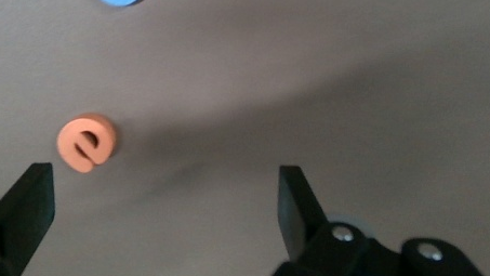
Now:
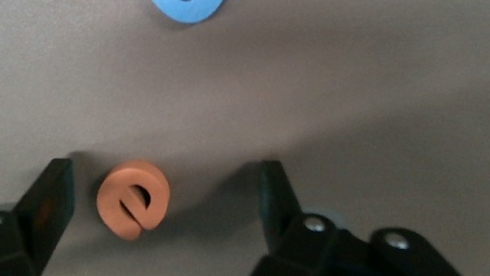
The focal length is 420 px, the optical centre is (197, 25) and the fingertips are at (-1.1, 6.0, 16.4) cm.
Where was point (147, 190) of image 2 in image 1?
[95, 134]
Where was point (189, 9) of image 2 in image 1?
out of view
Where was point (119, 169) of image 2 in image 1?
[74, 119]
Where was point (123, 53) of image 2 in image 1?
[73, 31]
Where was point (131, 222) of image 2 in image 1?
[85, 159]
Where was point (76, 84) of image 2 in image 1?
[37, 56]
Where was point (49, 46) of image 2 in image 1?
[14, 26]
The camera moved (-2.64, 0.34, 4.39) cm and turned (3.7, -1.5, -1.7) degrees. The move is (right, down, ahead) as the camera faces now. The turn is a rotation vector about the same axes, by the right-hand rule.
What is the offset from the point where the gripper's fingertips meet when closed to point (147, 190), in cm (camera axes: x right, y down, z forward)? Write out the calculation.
In image 1: (95, 134)
Lens distortion: small
With the camera's turn undone = (95, 134) rotated by (-3.7, 1.5, 1.7) degrees = (101, 160)
Disparity in x = 101 − 147 = -46 px
Pixels from centre = 101 − 197 = -96 px
Depth = (focal length × move right − pixels from centre × move ahead) ÷ disparity = (420 × (-2.64) − (-96) × 4.39) ÷ (-46) = (-1108.8 − (-421.44)) ÷ (-46) = -687.36 ÷ (-46) = 14.9 cm
Right of the camera = (x − centre x) × depth ÷ focal length = (147 − 197) × 14.9 ÷ 420 = -1.8 cm
Down from the camera = (y − centre y) × depth ÷ focal length = (190 − 25) × 14.9 ÷ 420 = 5.9 cm
Offset = (right, down, depth) − fingertips = (-1.8, 5.9, 14.9) − (-1.1, 6.0, 16.4) = (-0.7, -0.1, -1.5) cm
Between the fingers? yes
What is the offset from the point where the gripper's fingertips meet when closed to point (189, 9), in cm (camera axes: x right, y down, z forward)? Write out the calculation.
In image 1: out of view, so can't triangulate
Depth ≈ 14.4 cm
Right of the camera = (x − centre x) × depth ÷ focal length = (189 − 197) × 14.4 ÷ 420 = -0.3 cm
Down from the camera = (y − centre y) × depth ÷ focal length = (9 − 25) × 14.4 ÷ 420 = -0.5 cm
Offset = (right, down, depth) − fingertips = (-0.3, -0.5, 14.4) − (-1.1, 6.0, 16.4) = (0.8, -6.5, -2.0) cm
Between the fingers? no
